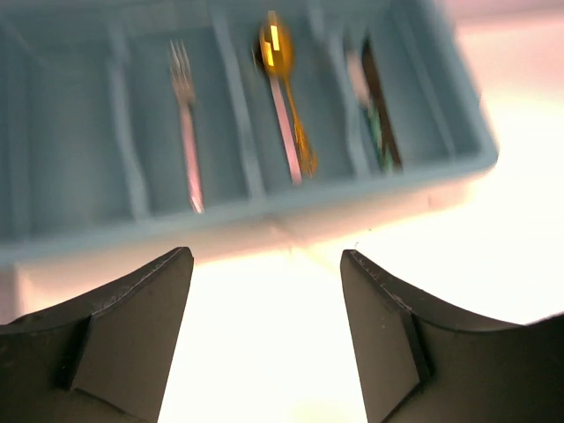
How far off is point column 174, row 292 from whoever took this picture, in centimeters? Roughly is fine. 13 cm
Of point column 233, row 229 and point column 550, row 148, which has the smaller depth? Point column 233, row 229
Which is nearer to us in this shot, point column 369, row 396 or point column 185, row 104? Point column 369, row 396
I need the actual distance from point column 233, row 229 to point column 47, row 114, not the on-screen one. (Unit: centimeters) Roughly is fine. 26 cm
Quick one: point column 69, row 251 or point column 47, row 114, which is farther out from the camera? Point column 47, row 114
